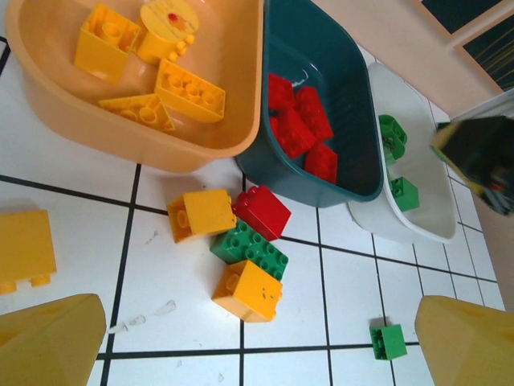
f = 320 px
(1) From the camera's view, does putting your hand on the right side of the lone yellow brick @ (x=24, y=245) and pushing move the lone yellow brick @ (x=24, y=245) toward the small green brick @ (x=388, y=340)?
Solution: no
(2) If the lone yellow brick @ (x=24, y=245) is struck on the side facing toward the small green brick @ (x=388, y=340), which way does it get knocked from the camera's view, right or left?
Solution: left
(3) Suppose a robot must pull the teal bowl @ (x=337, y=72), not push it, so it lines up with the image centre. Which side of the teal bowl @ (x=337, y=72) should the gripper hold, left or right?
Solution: left
